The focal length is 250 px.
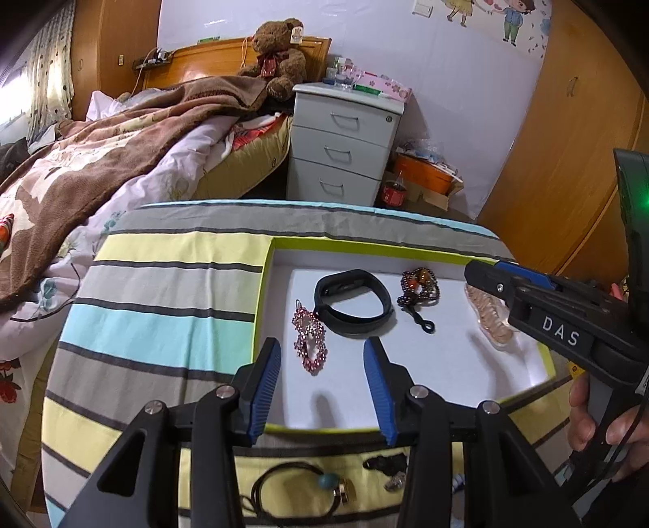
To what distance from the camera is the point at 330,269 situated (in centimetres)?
23.2

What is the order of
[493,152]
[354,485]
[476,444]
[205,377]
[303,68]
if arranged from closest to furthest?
[476,444] < [354,485] < [205,377] < [303,68] < [493,152]

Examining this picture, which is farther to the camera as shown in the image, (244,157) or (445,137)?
(445,137)

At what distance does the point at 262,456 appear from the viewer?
0.125m

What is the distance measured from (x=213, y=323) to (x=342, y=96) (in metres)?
0.852

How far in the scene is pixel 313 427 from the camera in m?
0.142

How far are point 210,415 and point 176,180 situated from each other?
536 millimetres

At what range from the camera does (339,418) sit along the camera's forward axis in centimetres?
14.8

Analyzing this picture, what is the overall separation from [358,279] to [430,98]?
1250mm

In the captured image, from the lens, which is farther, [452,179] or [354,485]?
[452,179]

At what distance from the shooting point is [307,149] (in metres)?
0.876

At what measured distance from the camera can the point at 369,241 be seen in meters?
0.274

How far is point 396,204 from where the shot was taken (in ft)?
3.376

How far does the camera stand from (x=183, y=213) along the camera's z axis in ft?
0.858

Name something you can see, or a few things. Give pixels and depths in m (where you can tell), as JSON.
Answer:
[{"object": "dark beaded bracelet", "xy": [420, 286]}, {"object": "blue bead", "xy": [328, 481], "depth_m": 0.113}, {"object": "black wristband", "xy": [352, 301], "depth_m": 0.212}, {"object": "pink rhinestone hair clip", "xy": [309, 339], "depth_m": 0.182}]

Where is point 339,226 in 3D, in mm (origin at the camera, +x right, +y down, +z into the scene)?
(22, -60, 281)

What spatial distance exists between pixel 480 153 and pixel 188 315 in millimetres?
1444

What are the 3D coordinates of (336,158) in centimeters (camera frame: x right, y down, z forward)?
(5.9, -46.2, 87.4)
